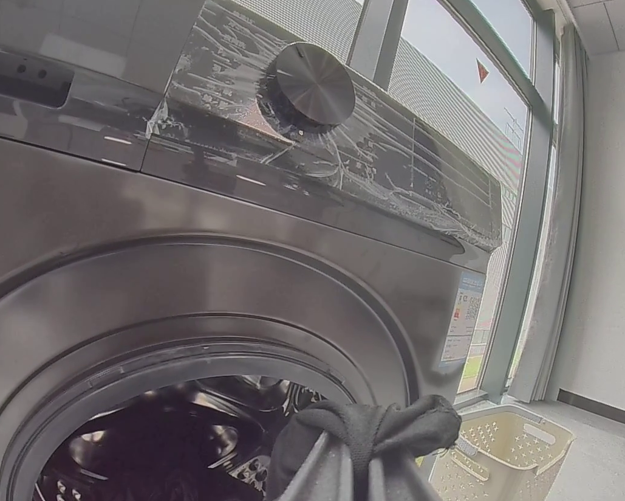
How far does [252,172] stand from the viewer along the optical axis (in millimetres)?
185

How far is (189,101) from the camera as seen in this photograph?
154mm

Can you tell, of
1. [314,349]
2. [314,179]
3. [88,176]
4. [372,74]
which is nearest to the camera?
[88,176]

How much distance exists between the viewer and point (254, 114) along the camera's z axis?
0.176 m

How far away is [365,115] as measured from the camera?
0.228 metres

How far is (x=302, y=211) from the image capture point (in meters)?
0.207

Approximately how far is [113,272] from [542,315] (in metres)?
2.132

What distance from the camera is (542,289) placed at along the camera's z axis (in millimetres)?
1635

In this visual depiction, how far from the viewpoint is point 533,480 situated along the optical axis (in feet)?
1.655

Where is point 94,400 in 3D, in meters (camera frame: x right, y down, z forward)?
(-0.128, 0.085, 0.154)

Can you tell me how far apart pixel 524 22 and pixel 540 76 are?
1.389ft

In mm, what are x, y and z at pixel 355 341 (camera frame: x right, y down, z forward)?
(36, 77, 259)

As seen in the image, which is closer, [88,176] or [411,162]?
[88,176]

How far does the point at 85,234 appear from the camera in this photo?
0.145 meters

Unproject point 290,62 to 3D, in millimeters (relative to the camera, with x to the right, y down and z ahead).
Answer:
(-16, -115, 178)

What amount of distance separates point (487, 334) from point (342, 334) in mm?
1885

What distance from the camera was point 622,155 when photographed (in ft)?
5.025

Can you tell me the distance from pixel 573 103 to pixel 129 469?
2.838 metres

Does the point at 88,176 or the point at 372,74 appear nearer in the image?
the point at 88,176

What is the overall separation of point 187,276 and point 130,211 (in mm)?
50

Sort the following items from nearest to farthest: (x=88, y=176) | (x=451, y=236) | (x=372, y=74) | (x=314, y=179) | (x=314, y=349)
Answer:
(x=88, y=176) → (x=314, y=179) → (x=314, y=349) → (x=451, y=236) → (x=372, y=74)

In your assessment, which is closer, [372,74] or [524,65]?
[372,74]

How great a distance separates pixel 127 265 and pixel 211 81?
0.360ft
